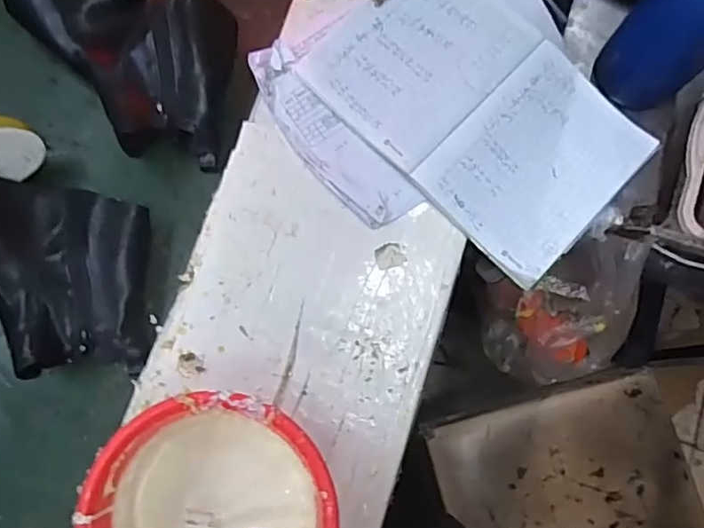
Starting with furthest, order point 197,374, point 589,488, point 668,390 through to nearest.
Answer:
point 668,390, point 589,488, point 197,374

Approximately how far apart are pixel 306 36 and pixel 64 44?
247 millimetres

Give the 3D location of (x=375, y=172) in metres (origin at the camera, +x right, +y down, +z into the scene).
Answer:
(0.021, -0.088, 0.561)

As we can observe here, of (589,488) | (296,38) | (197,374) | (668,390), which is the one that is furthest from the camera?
(668,390)

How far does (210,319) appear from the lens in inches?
20.84

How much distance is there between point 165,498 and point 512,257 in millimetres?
381

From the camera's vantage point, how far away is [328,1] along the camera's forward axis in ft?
1.959

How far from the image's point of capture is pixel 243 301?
1.755 ft

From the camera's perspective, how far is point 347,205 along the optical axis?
1.818 ft

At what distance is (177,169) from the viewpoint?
1.920 feet

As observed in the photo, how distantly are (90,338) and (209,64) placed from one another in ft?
0.952

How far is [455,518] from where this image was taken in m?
0.667

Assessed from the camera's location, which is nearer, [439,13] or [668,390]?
[439,13]

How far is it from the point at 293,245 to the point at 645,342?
948 millimetres

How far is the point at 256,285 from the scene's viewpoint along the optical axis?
539 millimetres

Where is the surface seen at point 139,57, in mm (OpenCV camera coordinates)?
(-207, -201, 559)

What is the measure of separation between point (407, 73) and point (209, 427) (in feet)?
1.274

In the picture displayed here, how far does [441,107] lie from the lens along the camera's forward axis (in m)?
0.573

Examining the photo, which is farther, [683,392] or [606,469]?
[683,392]

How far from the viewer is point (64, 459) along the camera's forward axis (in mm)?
535

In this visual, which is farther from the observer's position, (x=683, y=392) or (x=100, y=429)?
(x=683, y=392)

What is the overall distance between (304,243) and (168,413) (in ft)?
0.645

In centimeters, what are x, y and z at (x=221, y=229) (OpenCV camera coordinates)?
(-12.5, -3.3, 54.7)
